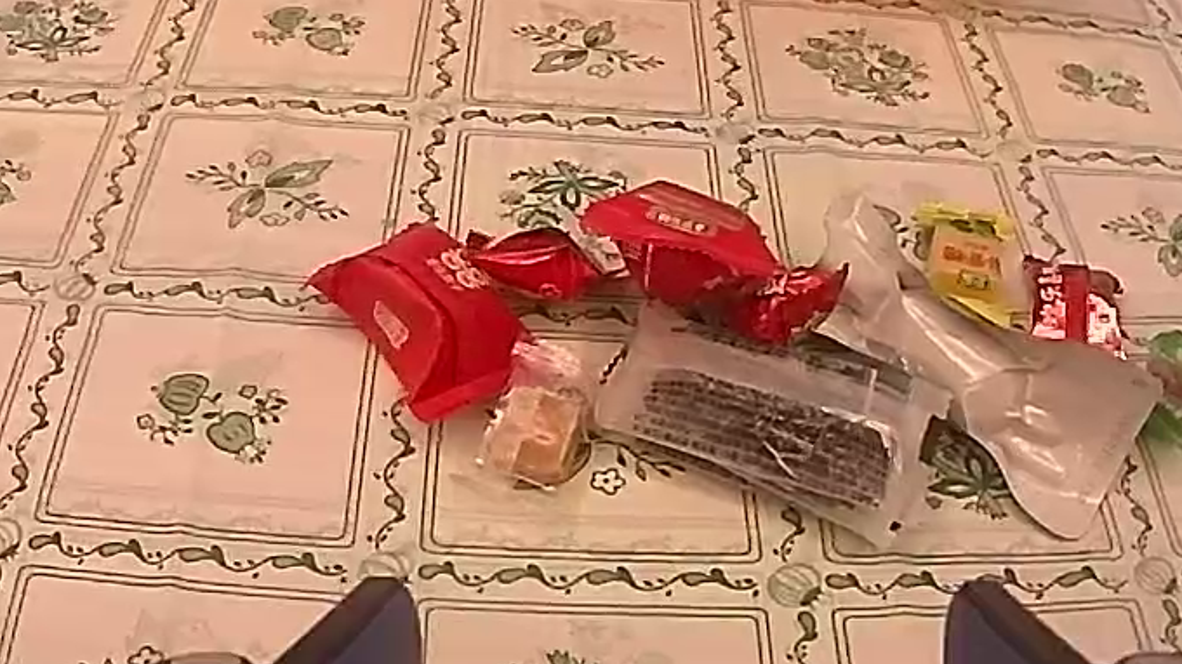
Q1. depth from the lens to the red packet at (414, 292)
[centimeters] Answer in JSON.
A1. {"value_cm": 33.9}

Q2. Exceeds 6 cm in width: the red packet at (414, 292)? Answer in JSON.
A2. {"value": false}

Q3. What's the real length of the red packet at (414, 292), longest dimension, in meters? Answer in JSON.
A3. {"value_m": 0.051}

